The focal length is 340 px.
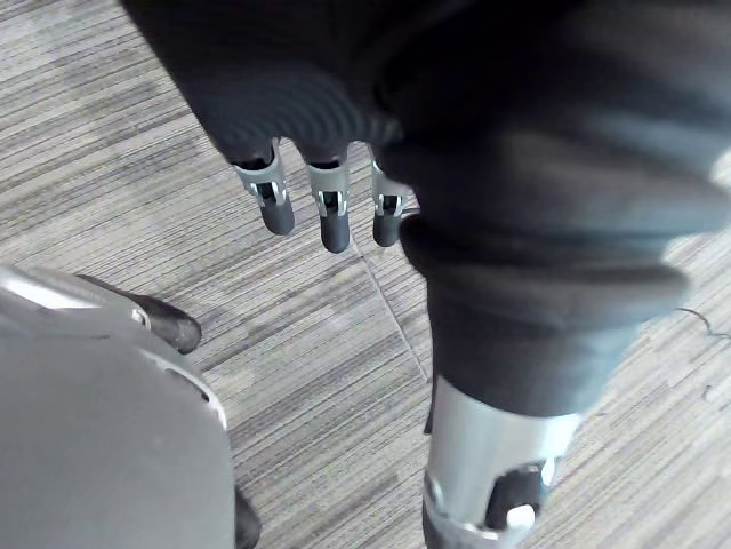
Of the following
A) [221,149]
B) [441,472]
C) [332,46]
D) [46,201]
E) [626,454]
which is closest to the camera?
[332,46]

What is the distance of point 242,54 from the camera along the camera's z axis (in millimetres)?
72

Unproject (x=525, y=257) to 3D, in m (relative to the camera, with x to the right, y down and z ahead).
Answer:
(0.026, -0.005, 0.060)

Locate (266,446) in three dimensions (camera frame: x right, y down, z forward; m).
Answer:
(-0.170, 0.252, 0.543)

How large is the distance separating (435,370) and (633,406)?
0.800m

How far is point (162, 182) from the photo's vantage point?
1.663 feet

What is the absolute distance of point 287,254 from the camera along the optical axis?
548 mm

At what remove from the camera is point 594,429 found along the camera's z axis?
65.6 cm

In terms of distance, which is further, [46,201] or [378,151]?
[46,201]

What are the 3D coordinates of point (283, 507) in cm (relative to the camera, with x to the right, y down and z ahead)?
(-14.5, 35.2, 55.1)

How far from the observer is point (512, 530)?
84mm

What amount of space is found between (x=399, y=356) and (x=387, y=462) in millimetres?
177

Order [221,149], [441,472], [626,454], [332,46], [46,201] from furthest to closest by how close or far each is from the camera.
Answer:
[626,454]
[46,201]
[221,149]
[441,472]
[332,46]

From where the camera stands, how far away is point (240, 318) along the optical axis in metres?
0.534

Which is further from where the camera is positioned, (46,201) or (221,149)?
(46,201)

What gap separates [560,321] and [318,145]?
0.078 m

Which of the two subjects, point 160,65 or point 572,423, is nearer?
point 572,423

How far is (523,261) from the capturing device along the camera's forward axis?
6.1 centimetres

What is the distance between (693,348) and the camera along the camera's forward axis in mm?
710

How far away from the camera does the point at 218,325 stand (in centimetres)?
52.7

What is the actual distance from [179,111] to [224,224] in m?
0.174

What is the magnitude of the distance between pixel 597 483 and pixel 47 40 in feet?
3.799

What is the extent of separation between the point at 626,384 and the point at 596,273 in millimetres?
783
